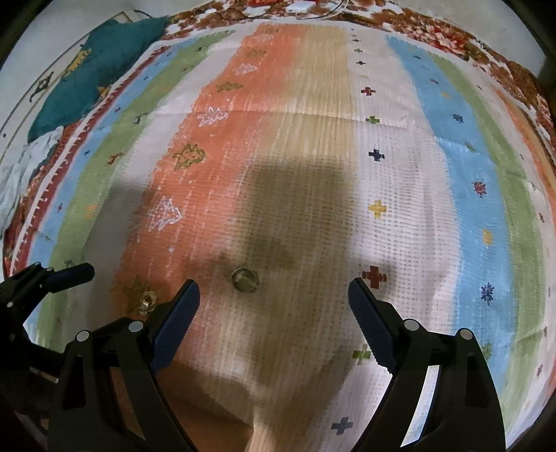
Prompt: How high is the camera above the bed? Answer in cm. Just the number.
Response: 15.6

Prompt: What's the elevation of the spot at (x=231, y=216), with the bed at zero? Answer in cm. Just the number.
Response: 0.0

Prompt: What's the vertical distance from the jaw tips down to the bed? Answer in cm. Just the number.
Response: 2.3

